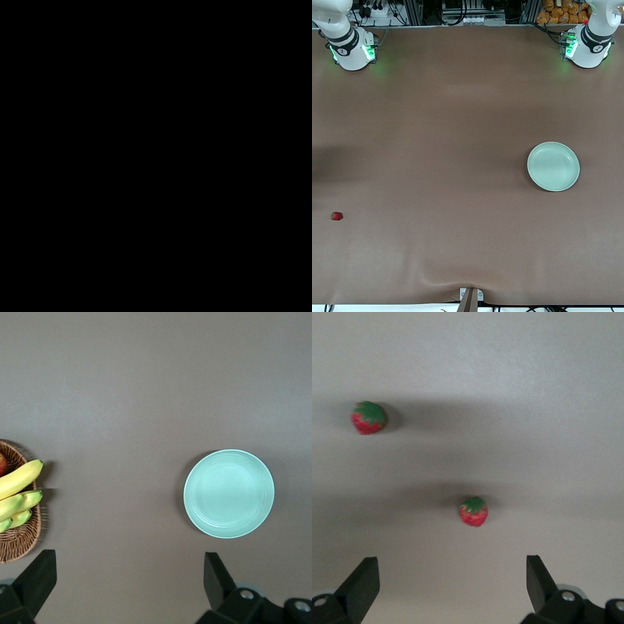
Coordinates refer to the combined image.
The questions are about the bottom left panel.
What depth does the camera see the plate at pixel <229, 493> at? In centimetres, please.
57.2 centimetres

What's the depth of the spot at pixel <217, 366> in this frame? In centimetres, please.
54.1 centimetres

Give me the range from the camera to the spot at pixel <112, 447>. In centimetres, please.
55.2 centimetres

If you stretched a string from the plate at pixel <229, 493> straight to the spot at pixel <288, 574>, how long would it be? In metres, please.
0.250 metres

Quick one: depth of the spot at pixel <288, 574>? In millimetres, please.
604 millimetres

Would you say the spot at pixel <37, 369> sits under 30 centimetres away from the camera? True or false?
false

